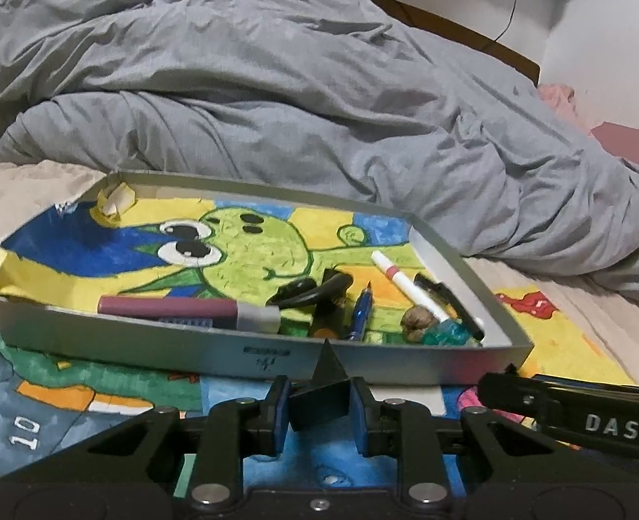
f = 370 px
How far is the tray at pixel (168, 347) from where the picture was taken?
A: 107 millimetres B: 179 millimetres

B

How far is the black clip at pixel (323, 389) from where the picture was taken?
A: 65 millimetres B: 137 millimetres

B

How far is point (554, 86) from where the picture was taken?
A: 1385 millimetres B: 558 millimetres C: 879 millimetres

C

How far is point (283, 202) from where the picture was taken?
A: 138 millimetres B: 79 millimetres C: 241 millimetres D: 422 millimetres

D

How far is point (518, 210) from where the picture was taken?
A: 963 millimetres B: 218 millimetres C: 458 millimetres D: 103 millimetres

C

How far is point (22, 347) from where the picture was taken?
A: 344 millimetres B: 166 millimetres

B

